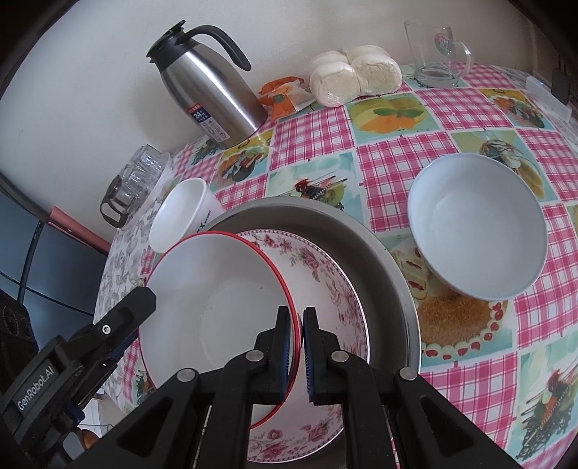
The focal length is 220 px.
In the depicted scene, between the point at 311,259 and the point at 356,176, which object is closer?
the point at 311,259

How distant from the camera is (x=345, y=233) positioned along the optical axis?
14.0 centimetres

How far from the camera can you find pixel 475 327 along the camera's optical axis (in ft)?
0.399

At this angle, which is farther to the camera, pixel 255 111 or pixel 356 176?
pixel 255 111

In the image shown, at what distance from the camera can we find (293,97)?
308 mm

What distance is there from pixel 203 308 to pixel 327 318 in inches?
3.49

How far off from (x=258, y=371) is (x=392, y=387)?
1.92 inches

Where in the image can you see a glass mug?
(433, 51)

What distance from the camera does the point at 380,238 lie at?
0.188 metres

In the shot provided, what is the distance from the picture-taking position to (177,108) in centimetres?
44.1

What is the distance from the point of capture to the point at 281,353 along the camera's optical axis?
0.080 metres

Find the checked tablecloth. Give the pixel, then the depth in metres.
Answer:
(451, 108), 0.198 metres

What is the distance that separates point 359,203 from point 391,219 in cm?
3.8

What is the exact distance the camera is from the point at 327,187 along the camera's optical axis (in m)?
0.238

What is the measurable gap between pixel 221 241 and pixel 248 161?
249 mm

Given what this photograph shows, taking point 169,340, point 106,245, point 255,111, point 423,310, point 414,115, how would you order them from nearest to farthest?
point 169,340, point 423,310, point 414,115, point 255,111, point 106,245

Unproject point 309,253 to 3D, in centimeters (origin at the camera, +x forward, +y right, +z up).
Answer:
(15.3, 1.1, 0.0)

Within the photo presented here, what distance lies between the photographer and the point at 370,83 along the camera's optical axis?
24.8 centimetres

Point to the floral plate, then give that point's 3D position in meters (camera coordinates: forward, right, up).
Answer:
(325, 274), at (0.148, 0.022, -0.014)

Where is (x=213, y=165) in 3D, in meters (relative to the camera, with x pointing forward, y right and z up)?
(0.384, -0.153, 0.172)

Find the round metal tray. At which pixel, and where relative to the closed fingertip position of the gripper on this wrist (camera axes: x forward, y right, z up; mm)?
[379,253], offset (-7, 49, 37)

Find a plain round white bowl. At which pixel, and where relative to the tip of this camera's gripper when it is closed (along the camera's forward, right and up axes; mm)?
[477, 227], offset (0, 143, 57)

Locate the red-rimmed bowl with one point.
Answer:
(224, 307)
